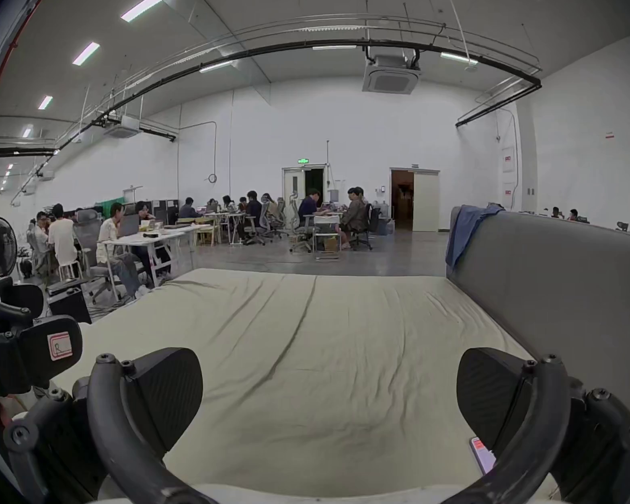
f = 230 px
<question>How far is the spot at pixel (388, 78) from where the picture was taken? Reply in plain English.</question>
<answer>The z-distance from the camera to the spot at pixel (388, 78) is 322.3 centimeters.</answer>
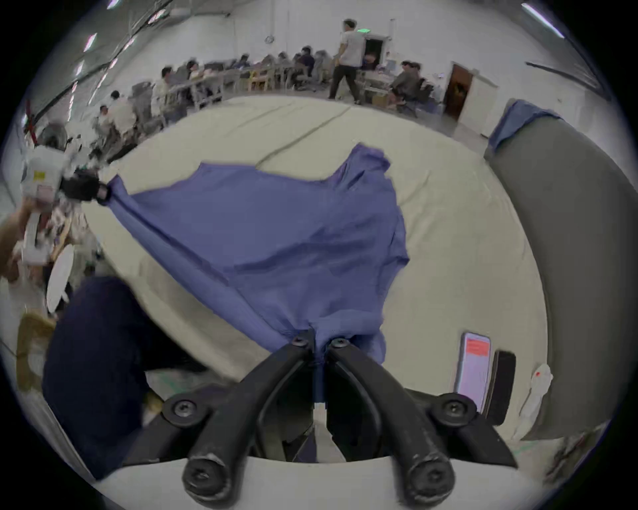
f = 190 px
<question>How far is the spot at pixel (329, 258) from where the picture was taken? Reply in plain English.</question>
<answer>The z-distance from the camera to the spot at pixel (329, 258) is 29.2 centimeters.</answer>
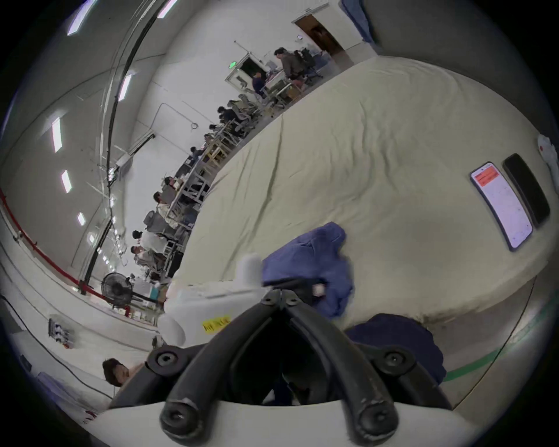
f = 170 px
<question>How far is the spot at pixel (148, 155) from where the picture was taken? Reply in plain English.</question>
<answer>The z-distance from the camera to the spot at pixel (148, 155) is 752.7 centimeters.</answer>
